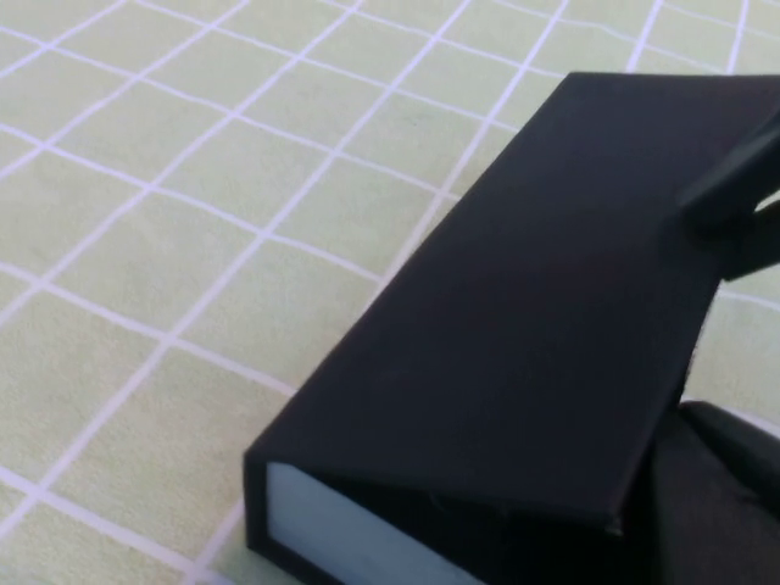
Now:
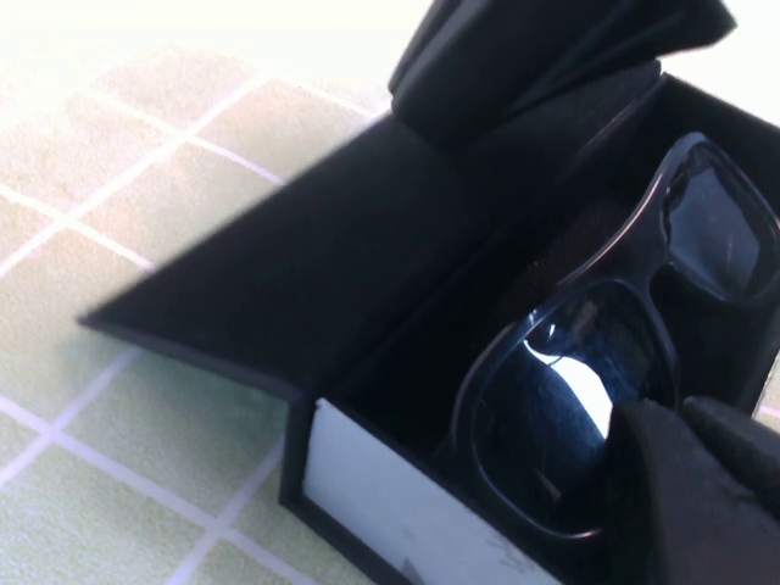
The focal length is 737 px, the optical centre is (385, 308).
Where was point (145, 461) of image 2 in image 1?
[126, 512]
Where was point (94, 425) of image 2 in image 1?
[76, 482]
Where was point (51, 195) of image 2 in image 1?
[25, 260]
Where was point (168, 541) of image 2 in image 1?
out of view
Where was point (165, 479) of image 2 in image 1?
[144, 528]
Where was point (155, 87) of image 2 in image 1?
[119, 141]
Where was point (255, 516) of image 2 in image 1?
[230, 556]
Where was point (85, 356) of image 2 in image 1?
[65, 416]
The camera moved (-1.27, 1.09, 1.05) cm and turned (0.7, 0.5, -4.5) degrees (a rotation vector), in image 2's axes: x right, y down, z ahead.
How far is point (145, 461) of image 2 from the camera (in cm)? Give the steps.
Same point in image 1: (126, 512)
Lens distortion: small
Without the rotation = (126, 512) rotated by (-0.7, -0.5, 4.5) degrees = (102, 501)
Disparity in x = 102 - 145 = -43 px
Pixels from centre = 102 - 385 = -283 px
Depth = (focal length * move right - pixels from centre * move ahead) / disparity = (737 * (-1.27) - (-283) * 1.05) / (-43) = (-935.99 - (-297.15)) / (-43) = -638.84 / (-43) = 14.9 cm
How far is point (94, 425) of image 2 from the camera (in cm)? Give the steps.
Same point in image 1: (76, 482)
Lens distortion: small
Without the rotation = (76, 482) rotated by (-0.7, -0.5, 4.5) degrees = (54, 467)
Disparity in y = 467 - 425 = 42 px
Pixels from centre = 467 - 308 = 159 px
Depth = (focal length * move down - pixels from centre * move ahead) / disparity = (737 * 1.09 - 159 * 1.05) / 42 = (803.33 - 166.95) / 42 = 636.38 / 42 = 15.2 cm
